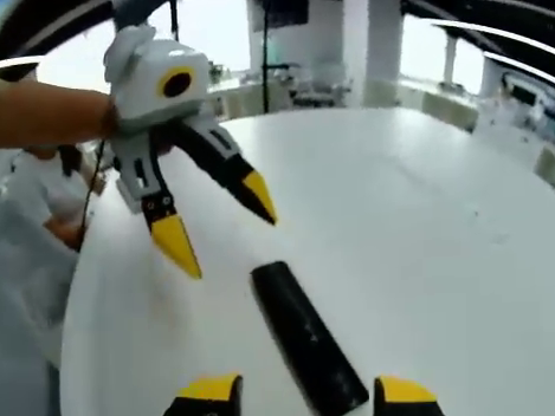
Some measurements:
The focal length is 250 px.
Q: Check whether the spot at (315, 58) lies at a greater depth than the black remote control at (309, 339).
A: yes
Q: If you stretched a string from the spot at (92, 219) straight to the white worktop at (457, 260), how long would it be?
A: approximately 57.2 cm
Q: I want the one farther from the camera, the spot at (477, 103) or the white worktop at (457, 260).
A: the spot at (477, 103)
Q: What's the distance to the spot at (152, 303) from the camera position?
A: approximately 22.2 cm
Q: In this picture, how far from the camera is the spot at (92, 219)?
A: approximately 37.2 cm
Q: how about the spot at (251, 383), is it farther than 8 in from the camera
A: no
